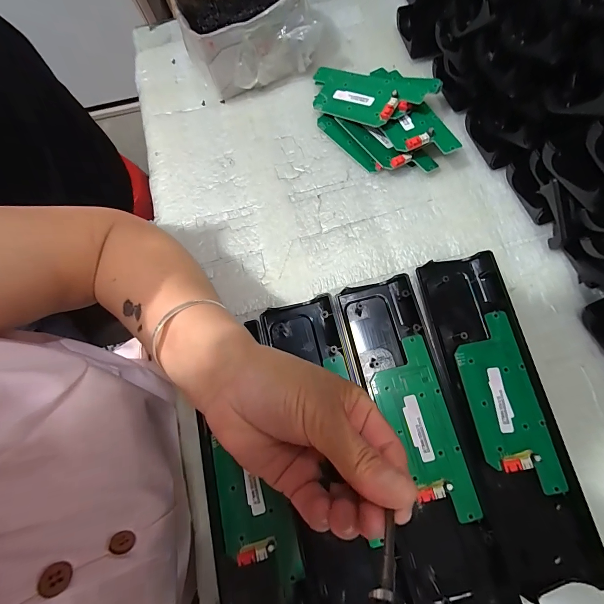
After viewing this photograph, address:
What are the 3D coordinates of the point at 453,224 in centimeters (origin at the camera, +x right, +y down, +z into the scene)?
(15.4, -8.0, 31.5)

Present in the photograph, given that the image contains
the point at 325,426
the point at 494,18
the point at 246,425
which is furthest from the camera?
the point at 494,18

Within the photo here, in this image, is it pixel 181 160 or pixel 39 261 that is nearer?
pixel 39 261

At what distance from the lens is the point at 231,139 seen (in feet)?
1.19

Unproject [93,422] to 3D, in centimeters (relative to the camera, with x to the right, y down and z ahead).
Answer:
(-11.9, 6.7, 20.1)

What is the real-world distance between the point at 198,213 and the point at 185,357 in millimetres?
187

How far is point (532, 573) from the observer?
0.799 feet

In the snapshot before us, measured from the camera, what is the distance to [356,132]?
1.087ft

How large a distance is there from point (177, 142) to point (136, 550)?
1.200 feet

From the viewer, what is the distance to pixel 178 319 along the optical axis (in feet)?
0.72

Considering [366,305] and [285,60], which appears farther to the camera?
[285,60]

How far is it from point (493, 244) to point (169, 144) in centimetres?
36.7

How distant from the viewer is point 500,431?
10.37 inches

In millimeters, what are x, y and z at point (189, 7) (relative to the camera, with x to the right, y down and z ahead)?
(-127, -334, 343)

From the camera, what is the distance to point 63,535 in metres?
0.17

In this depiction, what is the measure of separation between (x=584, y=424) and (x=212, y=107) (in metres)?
0.48

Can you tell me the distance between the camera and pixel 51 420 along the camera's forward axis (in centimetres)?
17.7

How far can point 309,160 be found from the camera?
341 mm

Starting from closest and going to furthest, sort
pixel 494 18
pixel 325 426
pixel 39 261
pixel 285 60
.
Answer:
pixel 325 426 < pixel 39 261 < pixel 494 18 < pixel 285 60

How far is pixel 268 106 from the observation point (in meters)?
0.37

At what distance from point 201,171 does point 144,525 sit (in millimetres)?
309

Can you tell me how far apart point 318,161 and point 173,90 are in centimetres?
20.2

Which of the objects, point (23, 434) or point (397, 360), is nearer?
point (23, 434)
